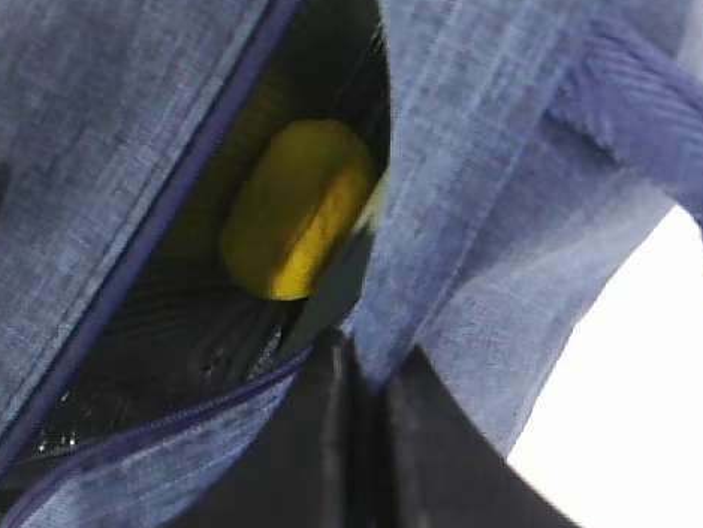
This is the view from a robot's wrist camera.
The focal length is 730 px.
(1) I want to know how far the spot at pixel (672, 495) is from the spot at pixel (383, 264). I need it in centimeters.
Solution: 22.3 cm
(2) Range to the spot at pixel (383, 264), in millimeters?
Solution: 107 mm
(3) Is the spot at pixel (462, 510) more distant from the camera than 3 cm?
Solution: Yes
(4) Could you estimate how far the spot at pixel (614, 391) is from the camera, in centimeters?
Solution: 28.8 cm
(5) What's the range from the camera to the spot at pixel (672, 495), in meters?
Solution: 0.277 m
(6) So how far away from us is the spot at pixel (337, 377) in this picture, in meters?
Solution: 0.100 m
